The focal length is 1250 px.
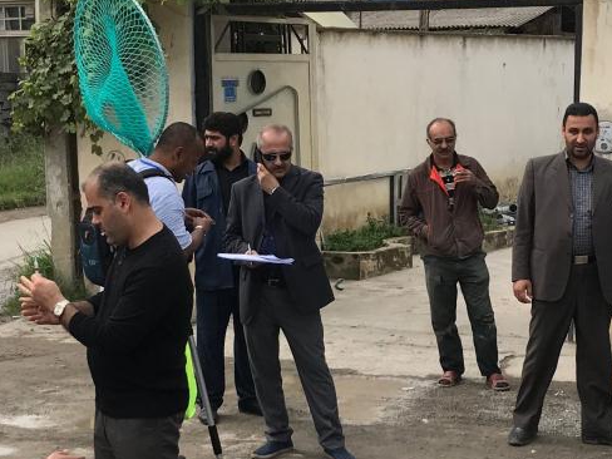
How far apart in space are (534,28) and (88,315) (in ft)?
65.6

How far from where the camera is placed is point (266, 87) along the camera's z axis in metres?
12.9

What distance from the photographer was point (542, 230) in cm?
687

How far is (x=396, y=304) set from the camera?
37.0ft

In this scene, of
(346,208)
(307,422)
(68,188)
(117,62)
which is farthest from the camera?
(346,208)

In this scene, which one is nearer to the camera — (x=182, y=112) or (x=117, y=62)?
(x=117, y=62)

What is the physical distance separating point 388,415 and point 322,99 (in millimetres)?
6827

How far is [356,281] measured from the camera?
492 inches

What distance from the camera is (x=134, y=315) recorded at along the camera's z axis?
429cm

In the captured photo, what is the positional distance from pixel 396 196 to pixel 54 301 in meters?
11.1

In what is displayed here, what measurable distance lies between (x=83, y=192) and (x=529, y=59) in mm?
16090

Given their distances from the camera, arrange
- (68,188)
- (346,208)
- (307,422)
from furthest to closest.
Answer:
1. (346,208)
2. (68,188)
3. (307,422)

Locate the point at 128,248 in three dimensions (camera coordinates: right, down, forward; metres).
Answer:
(-0.61, 0.07, 4.39)

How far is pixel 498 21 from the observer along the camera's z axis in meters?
25.8

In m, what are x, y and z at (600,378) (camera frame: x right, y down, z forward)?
(1.63, 0.82, 6.82)

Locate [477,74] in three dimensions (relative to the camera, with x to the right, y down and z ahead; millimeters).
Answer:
(2467, -2224, 17968)

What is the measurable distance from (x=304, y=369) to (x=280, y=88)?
6803mm

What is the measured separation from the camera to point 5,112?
79.4 feet

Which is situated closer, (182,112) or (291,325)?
(291,325)

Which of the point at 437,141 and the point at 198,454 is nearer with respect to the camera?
the point at 198,454

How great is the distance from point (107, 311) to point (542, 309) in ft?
10.7

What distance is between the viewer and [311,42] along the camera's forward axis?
13848 millimetres

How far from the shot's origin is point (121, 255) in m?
4.42
